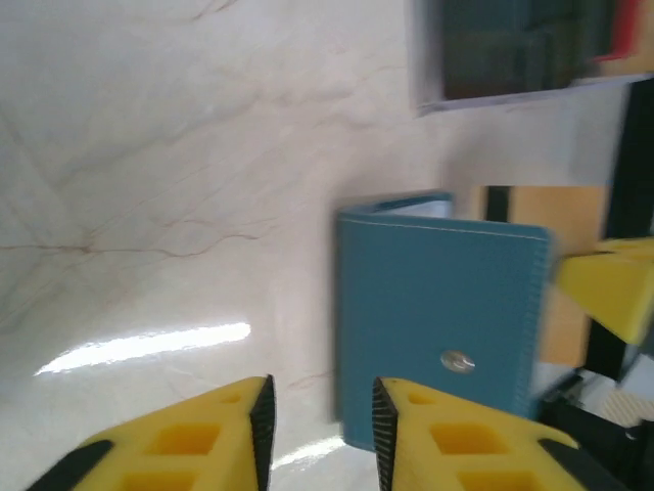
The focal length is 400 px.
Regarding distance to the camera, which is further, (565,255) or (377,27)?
(565,255)

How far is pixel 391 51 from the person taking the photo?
6.58 inches

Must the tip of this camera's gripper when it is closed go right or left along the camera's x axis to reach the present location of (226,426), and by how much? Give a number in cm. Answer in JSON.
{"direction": "left", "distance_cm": 1.7}

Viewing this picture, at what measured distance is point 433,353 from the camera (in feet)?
0.486

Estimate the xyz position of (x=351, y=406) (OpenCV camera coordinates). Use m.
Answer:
(0.013, 0.069, 0.173)

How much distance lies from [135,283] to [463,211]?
18.1 cm

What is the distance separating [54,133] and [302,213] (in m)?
0.081

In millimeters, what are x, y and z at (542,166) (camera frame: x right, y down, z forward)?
(164, -60, 296)

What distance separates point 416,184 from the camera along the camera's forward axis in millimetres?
196

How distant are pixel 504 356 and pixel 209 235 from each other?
10.7 cm

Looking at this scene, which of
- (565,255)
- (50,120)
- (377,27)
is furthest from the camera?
(565,255)

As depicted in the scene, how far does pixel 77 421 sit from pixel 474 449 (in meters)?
0.104

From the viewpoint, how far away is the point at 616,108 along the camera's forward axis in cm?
39.4

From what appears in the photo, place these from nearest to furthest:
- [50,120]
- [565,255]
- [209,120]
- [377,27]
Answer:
[50,120] < [209,120] < [377,27] < [565,255]

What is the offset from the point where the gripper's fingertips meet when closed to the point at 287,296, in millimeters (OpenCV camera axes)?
(-14, -16, 61)

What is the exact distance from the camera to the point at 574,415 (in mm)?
392

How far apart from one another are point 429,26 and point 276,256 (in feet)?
0.407

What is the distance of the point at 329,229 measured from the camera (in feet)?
0.531

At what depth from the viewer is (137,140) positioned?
0.108 metres

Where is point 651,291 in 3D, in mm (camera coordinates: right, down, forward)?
(126, 17, 152)

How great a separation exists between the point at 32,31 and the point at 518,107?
25.4cm

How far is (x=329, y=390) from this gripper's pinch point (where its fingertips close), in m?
0.093

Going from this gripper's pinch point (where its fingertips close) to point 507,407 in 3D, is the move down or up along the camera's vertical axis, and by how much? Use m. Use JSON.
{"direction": "down", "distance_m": 0.022}

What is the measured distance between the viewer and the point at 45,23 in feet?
0.296

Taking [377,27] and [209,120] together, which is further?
[377,27]

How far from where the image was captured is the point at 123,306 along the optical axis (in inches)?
4.47

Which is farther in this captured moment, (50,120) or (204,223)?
(204,223)
